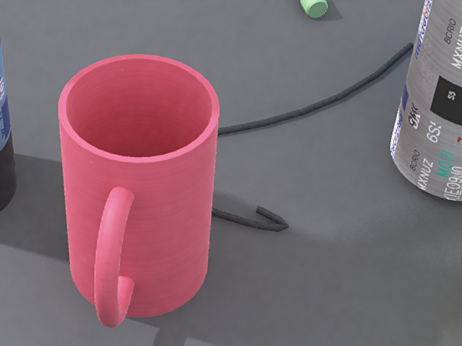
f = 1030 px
Question: Range to pixel column 129, row 53? Reply in plain English.
Answer: Pixel column 129, row 53 sits 63.2 centimetres from the camera.

Question: What's the depth of pixel column 340, row 238 in this frame? Reply in plain English.
Answer: Pixel column 340, row 238 has a depth from the camera of 53.9 centimetres.

Question: If I'm looking through this camera, how far away is the mug at column 138, row 188? Reply in plain English.
Answer: The distance between the lens and the mug at column 138, row 188 is 43.1 centimetres.

Question: Judging from the image, how far is the mug at column 138, row 188 from pixel column 245, row 50? Reply in plain English.
Answer: The vector from the mug at column 138, row 188 to pixel column 245, row 50 has a length of 23.1 centimetres.

Question: Give me the range from the camera to pixel column 315, row 282. Reply in plain English.
Answer: The depth at pixel column 315, row 282 is 51.8 centimetres.

Question: What's the spatial distance between pixel column 129, row 53 and pixel column 340, row 238? Reply in plain English.
Answer: Pixel column 340, row 238 lies at a distance from pixel column 129, row 53 of about 18.6 centimetres.

Question: dist pixel column 315, row 282 to pixel column 213, row 172? Reply in plain English.
Answer: Taking depth into account, pixel column 315, row 282 and pixel column 213, row 172 are 9.3 centimetres apart.

